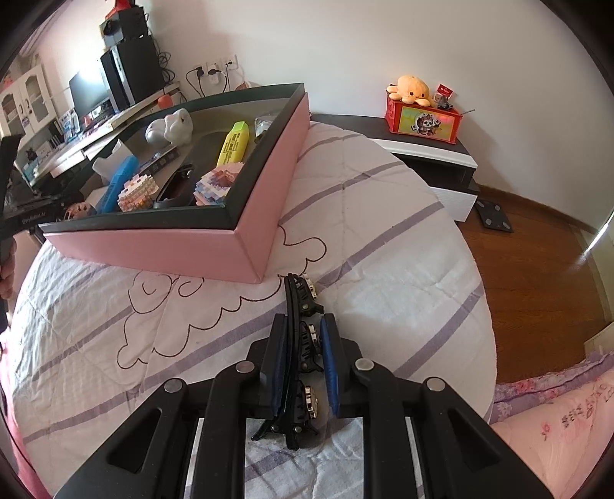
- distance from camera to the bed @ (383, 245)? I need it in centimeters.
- 14.4 cm
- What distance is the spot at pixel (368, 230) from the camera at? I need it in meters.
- 0.152 m
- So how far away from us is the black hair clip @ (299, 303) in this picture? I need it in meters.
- 0.123 m
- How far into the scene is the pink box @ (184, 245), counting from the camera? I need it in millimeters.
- 115 mm
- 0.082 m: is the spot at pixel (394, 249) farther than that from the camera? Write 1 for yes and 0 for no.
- 1
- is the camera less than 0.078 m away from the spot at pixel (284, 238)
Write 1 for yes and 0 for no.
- 0
